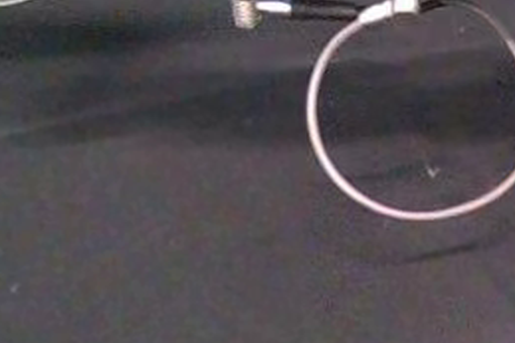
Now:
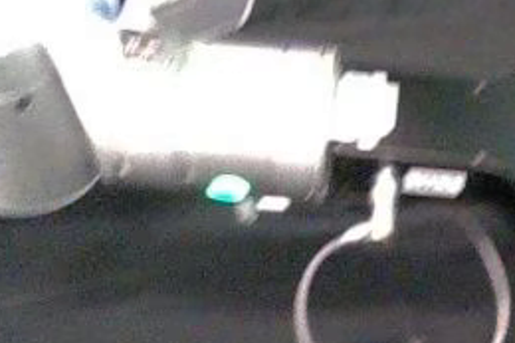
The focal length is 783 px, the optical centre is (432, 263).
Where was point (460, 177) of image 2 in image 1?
out of view
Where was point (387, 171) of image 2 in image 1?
out of view
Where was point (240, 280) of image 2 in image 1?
[236, 113]
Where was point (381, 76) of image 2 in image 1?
out of view
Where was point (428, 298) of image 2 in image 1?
[443, 129]
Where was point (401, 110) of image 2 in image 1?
out of view
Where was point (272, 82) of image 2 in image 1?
out of view
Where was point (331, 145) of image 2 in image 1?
out of view
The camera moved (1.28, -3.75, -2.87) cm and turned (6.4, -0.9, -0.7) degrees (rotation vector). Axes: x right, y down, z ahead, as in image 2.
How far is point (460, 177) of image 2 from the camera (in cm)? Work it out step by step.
In image 1: out of view, so can't triangulate
Depth ≈ 27.7 cm
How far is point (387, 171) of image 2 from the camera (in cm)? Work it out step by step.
In image 1: out of view, so can't triangulate
Depth ≈ 27.4 cm
